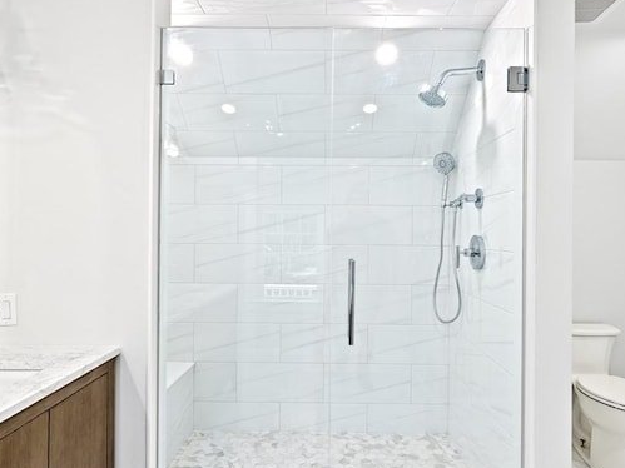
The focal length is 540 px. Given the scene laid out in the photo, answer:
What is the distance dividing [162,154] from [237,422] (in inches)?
43.3

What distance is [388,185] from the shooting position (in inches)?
85.1

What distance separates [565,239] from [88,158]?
1775 millimetres

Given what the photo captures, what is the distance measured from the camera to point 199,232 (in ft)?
7.03

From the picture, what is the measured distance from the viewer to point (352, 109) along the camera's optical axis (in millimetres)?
2149

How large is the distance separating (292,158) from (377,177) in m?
0.35

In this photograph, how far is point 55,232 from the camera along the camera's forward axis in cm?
203

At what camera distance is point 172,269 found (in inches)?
83.4

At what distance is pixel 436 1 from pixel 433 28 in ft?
1.24

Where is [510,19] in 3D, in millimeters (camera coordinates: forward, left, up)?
(2173, -799, 867)

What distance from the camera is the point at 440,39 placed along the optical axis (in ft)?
6.98

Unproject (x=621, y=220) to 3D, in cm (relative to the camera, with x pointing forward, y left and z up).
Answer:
(353, -203, 9)

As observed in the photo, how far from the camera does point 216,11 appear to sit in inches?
102

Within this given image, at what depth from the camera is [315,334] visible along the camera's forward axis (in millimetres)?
2165

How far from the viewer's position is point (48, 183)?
2.02 meters

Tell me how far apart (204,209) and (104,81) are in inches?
23.5

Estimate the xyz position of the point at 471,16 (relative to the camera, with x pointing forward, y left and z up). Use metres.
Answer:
(2.44, -0.72, 0.98)

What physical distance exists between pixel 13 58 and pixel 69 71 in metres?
0.21
